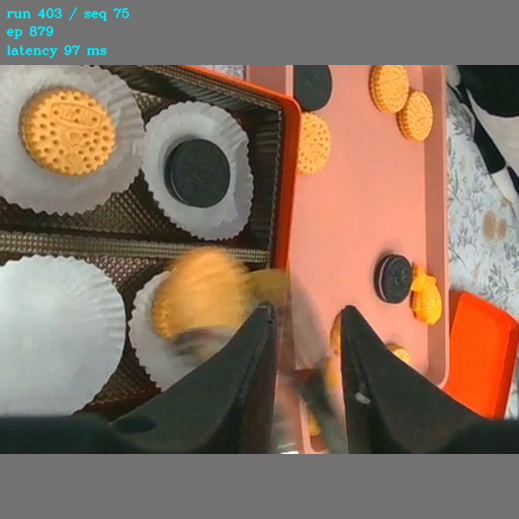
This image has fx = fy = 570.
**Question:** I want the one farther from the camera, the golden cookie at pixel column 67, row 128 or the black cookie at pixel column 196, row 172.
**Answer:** black cookie

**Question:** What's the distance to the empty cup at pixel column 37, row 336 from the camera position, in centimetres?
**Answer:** 32.6

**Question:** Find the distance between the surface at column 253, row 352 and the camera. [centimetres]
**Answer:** 10.8

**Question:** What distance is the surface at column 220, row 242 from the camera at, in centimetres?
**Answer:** 39.2

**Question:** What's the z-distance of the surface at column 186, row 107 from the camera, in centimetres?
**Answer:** 36.6

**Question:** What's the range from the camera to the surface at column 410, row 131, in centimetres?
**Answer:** 51.9

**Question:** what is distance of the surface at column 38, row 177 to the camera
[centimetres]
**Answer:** 31.7

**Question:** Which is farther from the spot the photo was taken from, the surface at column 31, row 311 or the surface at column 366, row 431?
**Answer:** surface at column 31, row 311

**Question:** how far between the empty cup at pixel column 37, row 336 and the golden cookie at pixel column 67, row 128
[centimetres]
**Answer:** 11.5

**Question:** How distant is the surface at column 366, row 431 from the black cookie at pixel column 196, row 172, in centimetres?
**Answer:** 31.0

